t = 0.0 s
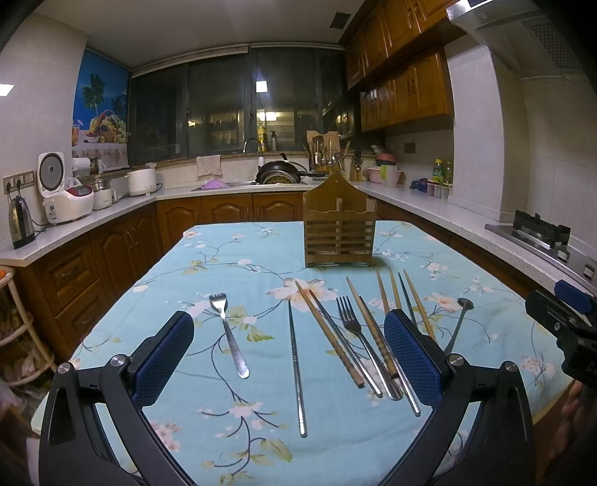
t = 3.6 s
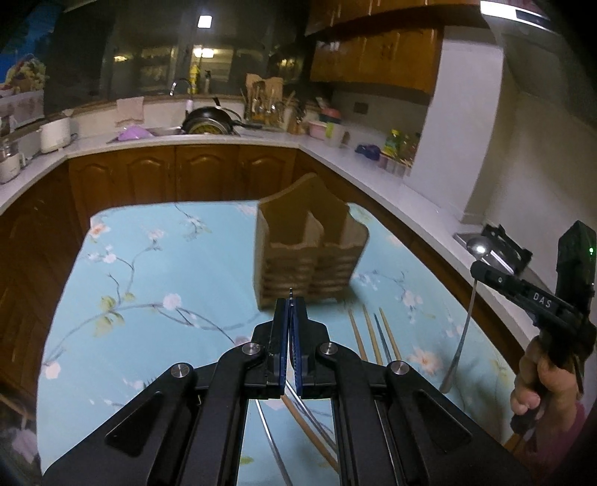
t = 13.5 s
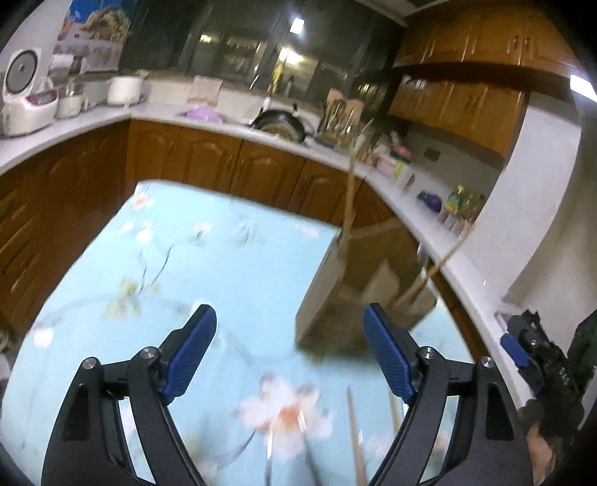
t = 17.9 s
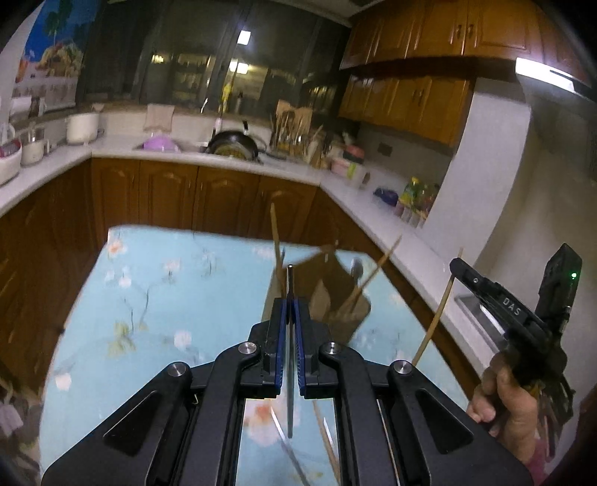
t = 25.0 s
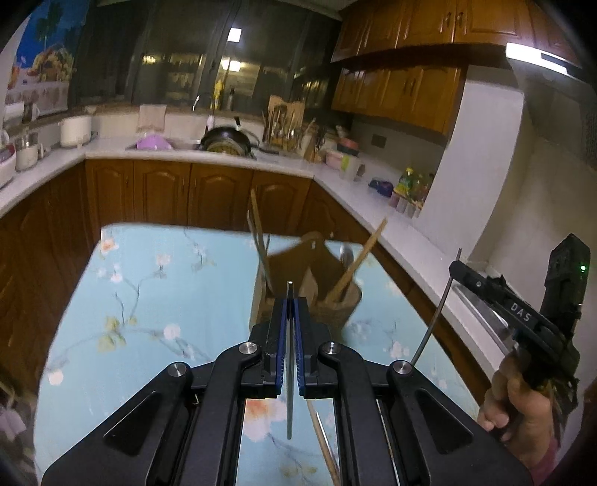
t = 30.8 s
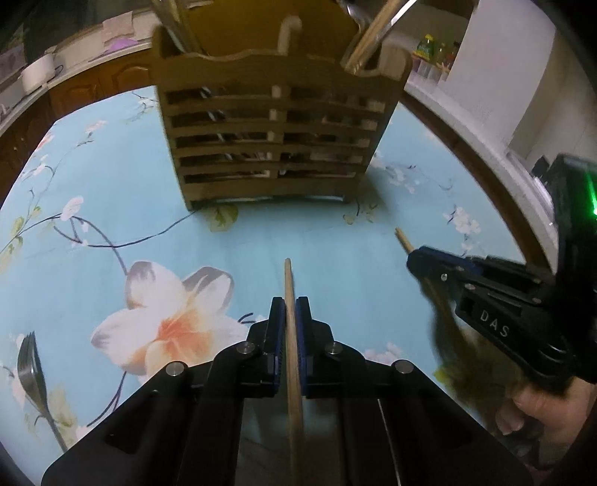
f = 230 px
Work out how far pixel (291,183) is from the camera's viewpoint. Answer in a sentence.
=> The scene depth at pixel (291,183) is 169 mm.
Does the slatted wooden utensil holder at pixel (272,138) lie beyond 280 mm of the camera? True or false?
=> false
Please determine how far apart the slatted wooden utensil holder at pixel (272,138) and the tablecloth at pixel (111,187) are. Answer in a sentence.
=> A string stretched from the slatted wooden utensil holder at pixel (272,138) to the tablecloth at pixel (111,187) would measure 165 mm.
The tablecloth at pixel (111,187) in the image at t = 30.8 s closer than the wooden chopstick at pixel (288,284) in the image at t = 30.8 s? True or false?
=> false
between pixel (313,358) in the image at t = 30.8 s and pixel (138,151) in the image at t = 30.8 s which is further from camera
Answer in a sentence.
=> Between pixel (313,358) in the image at t = 30.8 s and pixel (138,151) in the image at t = 30.8 s, the one lying at greater depth is pixel (138,151) in the image at t = 30.8 s.
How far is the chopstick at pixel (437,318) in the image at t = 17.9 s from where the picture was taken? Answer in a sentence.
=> The scene depth at the chopstick at pixel (437,318) in the image at t = 17.9 s is 193 mm.
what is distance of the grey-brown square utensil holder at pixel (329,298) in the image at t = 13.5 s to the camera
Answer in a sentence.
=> From where the picture was taken, the grey-brown square utensil holder at pixel (329,298) in the image at t = 13.5 s is about 233 mm away.
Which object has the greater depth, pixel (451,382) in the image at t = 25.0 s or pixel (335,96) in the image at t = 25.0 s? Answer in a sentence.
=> Of pixel (451,382) in the image at t = 25.0 s and pixel (335,96) in the image at t = 25.0 s, the one farther from the camera is pixel (335,96) in the image at t = 25.0 s.
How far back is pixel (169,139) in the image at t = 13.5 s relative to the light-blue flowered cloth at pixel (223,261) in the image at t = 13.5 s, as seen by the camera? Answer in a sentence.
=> Measured from the camera, pixel (169,139) in the image at t = 13.5 s sits behind the light-blue flowered cloth at pixel (223,261) in the image at t = 13.5 s by 687 mm.
